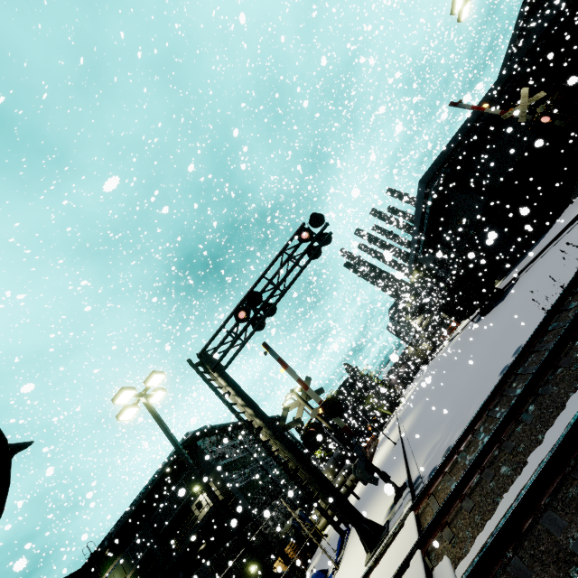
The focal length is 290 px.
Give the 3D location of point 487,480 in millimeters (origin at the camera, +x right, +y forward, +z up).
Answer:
(3684, 5371, -3567)

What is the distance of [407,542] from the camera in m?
6.34

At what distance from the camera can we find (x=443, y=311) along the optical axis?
32250 millimetres

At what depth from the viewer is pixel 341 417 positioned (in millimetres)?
64062

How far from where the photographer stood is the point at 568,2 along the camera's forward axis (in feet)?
94.0

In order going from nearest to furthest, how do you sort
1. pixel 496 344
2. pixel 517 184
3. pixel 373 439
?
pixel 496 344
pixel 517 184
pixel 373 439

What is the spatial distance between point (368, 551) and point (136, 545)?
2993 centimetres

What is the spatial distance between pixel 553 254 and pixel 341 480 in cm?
2762

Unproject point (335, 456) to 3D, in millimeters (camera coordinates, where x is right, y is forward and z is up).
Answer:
(5784, 35938, -20833)

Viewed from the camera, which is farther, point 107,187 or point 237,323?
point 237,323

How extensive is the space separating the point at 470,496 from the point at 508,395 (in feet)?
9.70

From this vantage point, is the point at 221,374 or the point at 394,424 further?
the point at 394,424

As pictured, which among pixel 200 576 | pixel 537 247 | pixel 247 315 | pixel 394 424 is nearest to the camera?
pixel 247 315

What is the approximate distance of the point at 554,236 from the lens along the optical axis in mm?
17078

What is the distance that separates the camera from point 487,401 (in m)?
7.78

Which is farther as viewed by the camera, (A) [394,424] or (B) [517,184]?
(A) [394,424]

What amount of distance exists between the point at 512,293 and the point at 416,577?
2034cm

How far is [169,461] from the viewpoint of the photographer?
2716 cm

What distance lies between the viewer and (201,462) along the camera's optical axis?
27.5 metres

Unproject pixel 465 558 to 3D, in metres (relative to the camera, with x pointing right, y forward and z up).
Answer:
(2.83, 4.64, -4.33)

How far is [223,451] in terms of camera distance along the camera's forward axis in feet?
102

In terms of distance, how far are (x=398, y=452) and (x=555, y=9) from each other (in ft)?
141

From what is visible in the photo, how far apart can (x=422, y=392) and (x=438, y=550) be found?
3211cm
